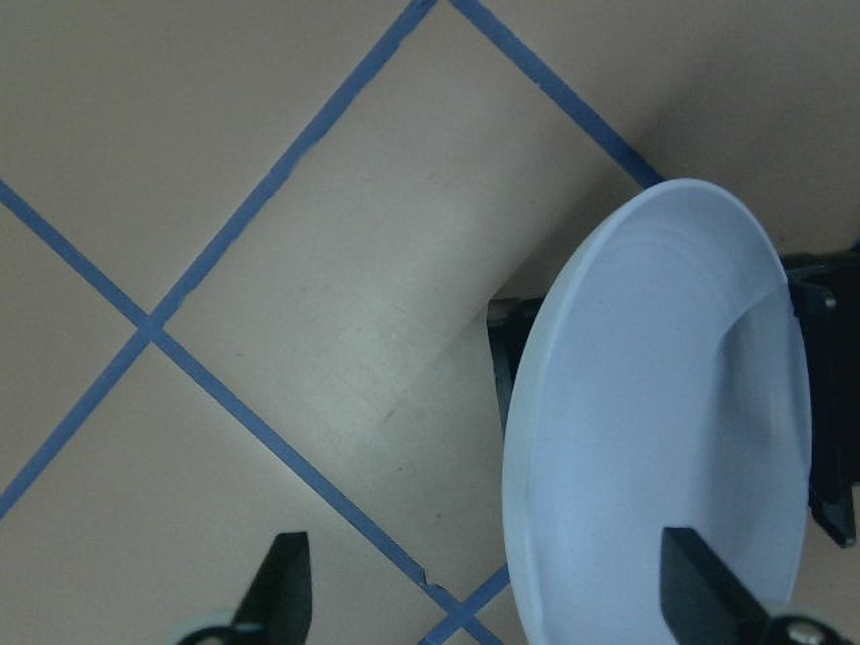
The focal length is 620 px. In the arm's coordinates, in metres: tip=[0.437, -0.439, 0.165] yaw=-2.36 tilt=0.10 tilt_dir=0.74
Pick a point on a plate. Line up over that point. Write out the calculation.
Plate: pixel (659, 415)
Where the gripper would land: (490, 397)
Error right in the image ≈ 0.067 m
Error up in the image ≈ 0.011 m (measured in the arm's xy plane; from this camera angle, the point appears below the landing spot)
Image right, in the arm's axes = (cos(yaw), sin(yaw)) = (cos(-2.36), sin(-2.36)) = (-0.710, -0.704)
Image up, in the arm's axes = (-sin(yaw), cos(yaw)) = (0.704, -0.710)
Move = error right · image right + error up · image up = 0.067 · (-0.710, -0.704) + 0.011 · (0.704, -0.710) = (-0.040, -0.055) m
New position = tip + move = (0.437, -0.439) + (-0.040, -0.055) = (0.397, -0.494) m
Length of the move = √((-0.040)² + (-0.055)²) = 0.068 m
Already lined up (within 0.02 m)? 0.068 ≥ 0.02, so no
